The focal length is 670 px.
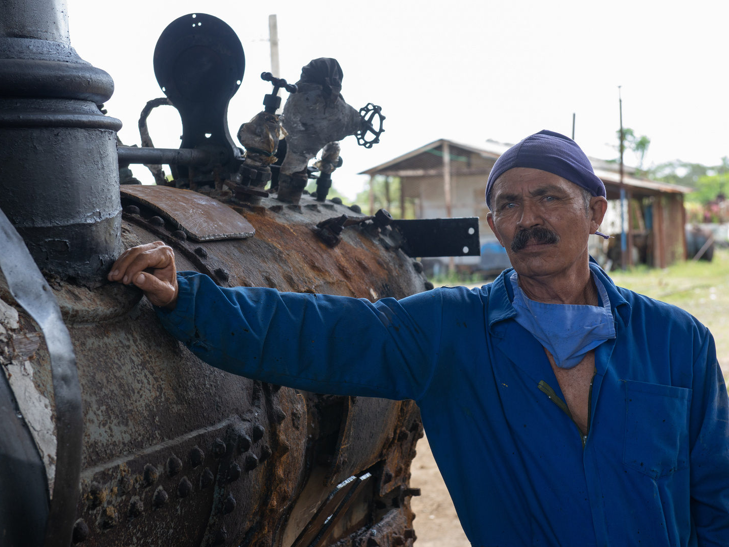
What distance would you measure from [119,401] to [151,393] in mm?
87

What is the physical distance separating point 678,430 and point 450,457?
0.56 m

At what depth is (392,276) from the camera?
2.73 meters

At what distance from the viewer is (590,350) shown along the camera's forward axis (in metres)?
1.73

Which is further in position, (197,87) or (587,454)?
(197,87)

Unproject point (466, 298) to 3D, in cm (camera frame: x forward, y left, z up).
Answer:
(187, -28, -7)

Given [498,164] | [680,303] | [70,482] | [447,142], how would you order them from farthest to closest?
1. [447,142]
2. [680,303]
3. [498,164]
4. [70,482]

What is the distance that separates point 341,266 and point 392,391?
734 millimetres

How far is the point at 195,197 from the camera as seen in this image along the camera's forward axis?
2.15 meters

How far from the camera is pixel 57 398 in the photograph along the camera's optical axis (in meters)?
1.08

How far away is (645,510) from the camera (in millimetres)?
1584

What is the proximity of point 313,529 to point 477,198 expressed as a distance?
52.4 ft

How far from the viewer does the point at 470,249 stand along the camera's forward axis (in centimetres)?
300

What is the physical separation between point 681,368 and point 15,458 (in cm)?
150

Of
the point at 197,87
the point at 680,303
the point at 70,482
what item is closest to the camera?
the point at 70,482

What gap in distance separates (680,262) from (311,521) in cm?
1970

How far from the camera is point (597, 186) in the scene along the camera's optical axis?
6.25ft

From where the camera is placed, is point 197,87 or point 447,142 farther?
point 447,142

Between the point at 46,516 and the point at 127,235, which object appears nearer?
the point at 46,516

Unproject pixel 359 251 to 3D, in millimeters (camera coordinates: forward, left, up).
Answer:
(2654, 21, 87)

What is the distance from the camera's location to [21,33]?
4.31 ft

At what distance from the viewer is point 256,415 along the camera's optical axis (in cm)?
171

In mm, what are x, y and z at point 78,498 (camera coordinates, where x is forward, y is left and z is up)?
(1125, 483, -379)
